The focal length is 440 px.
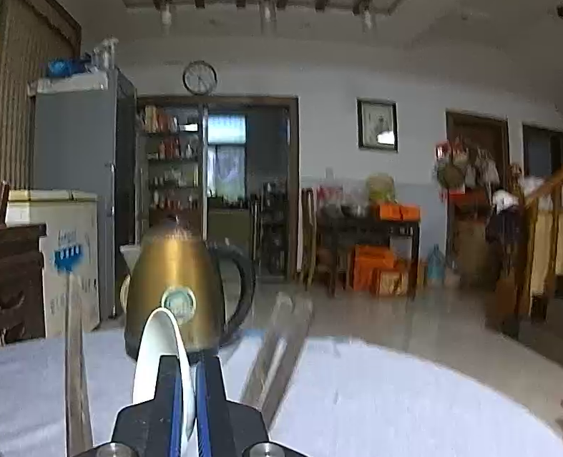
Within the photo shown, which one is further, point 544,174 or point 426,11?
point 544,174

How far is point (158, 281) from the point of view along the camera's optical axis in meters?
0.626

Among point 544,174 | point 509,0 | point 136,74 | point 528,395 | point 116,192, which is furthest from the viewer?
point 544,174

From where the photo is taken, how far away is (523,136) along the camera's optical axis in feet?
16.063

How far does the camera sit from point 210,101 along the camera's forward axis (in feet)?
14.907

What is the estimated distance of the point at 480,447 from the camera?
407 mm

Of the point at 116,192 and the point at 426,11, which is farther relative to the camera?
the point at 426,11

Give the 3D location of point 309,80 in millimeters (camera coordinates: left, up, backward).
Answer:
(-352, 1605, -4626)

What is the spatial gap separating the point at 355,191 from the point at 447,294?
4.763 ft

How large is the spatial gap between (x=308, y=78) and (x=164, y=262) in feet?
14.303

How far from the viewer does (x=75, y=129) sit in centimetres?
272.4

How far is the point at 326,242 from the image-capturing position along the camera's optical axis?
4464 mm

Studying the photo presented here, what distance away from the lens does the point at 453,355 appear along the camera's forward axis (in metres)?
2.465

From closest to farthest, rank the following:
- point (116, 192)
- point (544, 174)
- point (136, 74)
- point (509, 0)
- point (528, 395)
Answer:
point (528, 395) → point (116, 192) → point (509, 0) → point (136, 74) → point (544, 174)

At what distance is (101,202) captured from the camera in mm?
2755

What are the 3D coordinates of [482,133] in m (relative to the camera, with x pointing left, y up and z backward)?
(-2.477, 1.143, -4.858)

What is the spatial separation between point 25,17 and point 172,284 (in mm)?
2909

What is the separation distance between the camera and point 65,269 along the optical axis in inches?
79.47

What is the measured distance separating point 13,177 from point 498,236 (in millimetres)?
3375

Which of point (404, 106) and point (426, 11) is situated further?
point (404, 106)

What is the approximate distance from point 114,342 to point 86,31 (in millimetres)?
3996

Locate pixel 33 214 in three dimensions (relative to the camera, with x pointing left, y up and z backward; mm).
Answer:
(1008, 69, -1602)

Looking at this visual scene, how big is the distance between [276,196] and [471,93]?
270.5 cm
